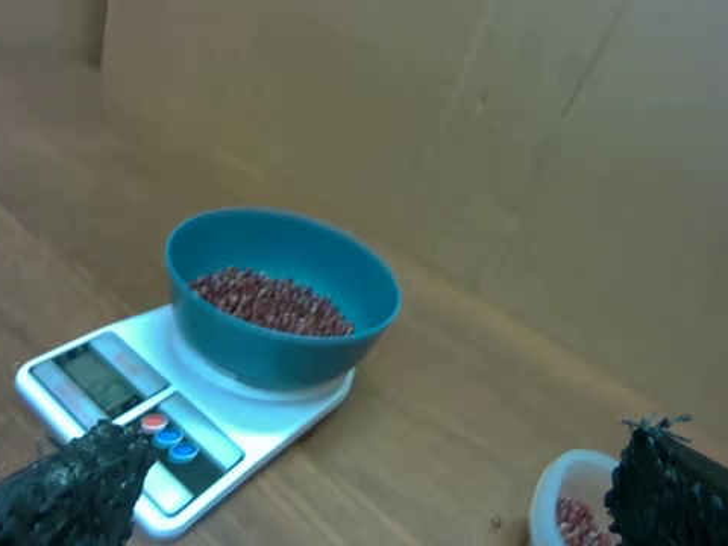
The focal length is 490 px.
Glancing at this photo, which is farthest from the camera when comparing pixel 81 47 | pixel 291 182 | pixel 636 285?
pixel 81 47

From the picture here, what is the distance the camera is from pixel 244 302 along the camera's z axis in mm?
383

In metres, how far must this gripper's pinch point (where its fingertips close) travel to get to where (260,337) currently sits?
0.204

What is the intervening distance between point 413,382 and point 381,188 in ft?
1.084

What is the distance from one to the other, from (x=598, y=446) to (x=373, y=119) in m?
0.487

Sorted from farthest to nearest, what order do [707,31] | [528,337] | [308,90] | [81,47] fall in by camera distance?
[81,47] > [308,90] > [528,337] > [707,31]

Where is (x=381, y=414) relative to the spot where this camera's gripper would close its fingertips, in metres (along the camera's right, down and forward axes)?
(0.011, 0.082, 0.311)

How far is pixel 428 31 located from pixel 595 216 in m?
0.308

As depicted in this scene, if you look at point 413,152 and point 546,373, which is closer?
point 546,373

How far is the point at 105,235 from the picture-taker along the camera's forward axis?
0.496 meters

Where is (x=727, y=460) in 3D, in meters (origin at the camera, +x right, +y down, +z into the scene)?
(0.402, 0.207, 0.521)

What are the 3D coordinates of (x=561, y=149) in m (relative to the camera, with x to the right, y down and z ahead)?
(0.232, -0.145, 0.564)

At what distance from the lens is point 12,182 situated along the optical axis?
0.524 m

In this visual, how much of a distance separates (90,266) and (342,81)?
1.370 ft

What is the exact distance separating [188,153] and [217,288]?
1.448 ft

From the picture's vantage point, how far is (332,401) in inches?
14.59

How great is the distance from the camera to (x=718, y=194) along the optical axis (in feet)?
1.622

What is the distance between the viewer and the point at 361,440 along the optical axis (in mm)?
375

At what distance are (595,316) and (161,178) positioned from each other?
1.883 feet

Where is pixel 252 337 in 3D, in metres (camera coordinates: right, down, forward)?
(-0.064, 0.037, 0.290)

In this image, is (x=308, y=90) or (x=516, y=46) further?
(x=308, y=90)

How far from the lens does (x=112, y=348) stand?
34.9 cm

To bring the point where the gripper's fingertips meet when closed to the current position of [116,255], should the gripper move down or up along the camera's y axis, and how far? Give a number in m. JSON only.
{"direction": "up", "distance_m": 0.051}

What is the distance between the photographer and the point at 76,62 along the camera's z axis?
0.953m

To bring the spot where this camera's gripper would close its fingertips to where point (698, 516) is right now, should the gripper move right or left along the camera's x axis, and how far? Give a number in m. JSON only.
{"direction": "right", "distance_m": 0.046}

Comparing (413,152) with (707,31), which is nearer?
(707,31)

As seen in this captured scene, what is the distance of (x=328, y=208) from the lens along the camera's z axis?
2.450 feet
